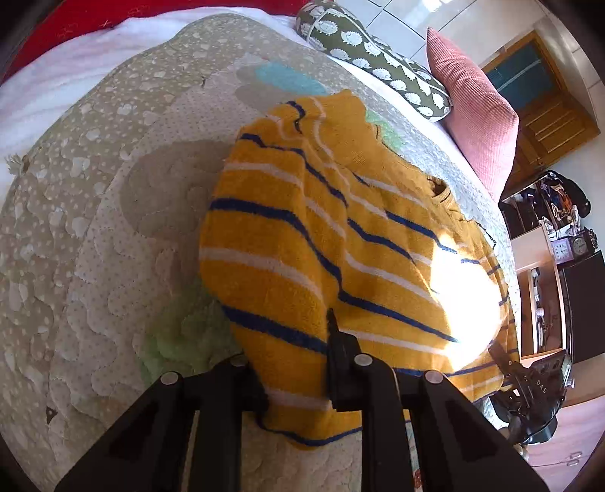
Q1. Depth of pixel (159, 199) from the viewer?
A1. 12.1 centimeters.

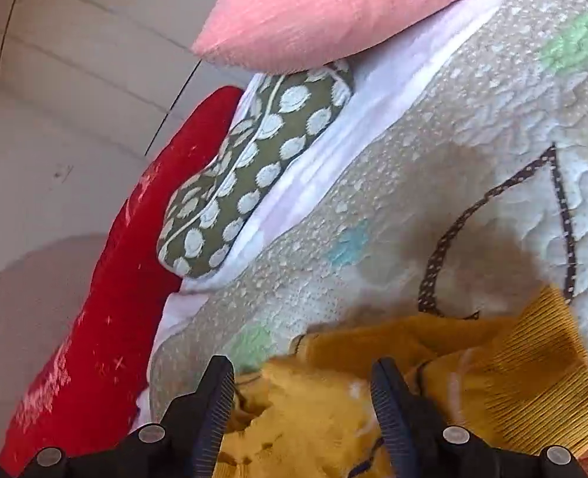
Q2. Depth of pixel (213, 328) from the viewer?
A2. 46.0 centimeters.

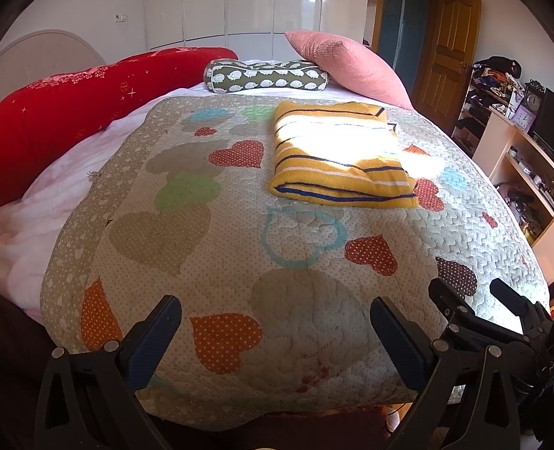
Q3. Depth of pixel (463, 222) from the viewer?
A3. 26.8 centimeters.

